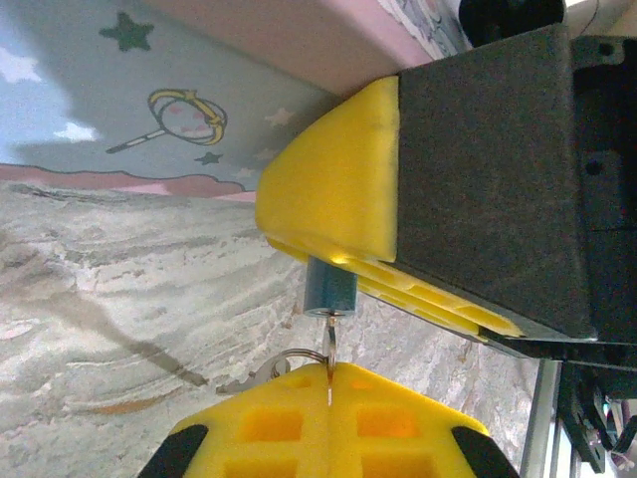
Depth-wise, pixel (216,358) exceeds the small blue padlock @ (328,289) by 3.2 cm.
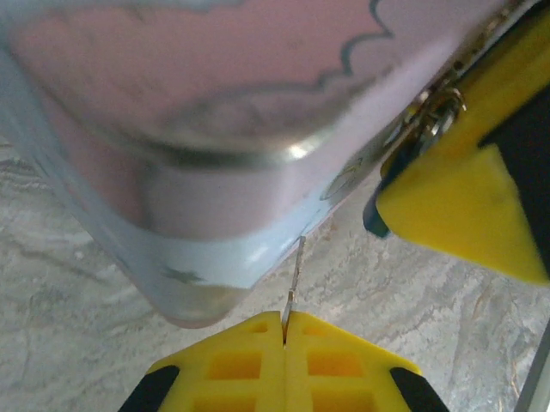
Depth-wise, pixel (285,296) exceeds the padlock @ (432,112) by 6.6 cm.
